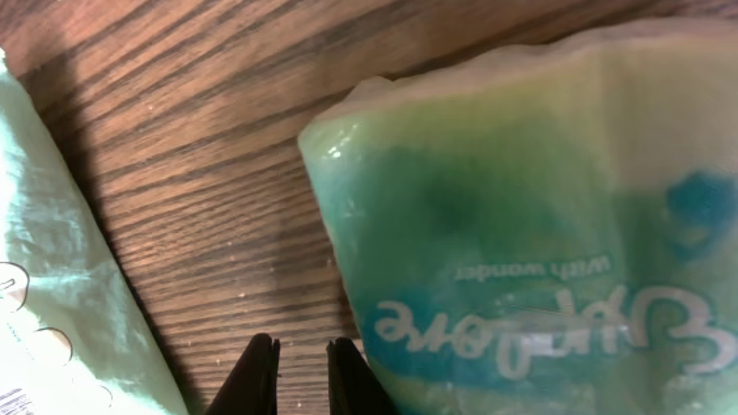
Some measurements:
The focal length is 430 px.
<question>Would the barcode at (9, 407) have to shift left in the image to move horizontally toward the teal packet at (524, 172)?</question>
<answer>no</answer>
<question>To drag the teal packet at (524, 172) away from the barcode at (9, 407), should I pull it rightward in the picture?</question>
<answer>yes</answer>
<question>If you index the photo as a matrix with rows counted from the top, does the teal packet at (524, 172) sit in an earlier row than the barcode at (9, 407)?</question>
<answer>yes</answer>
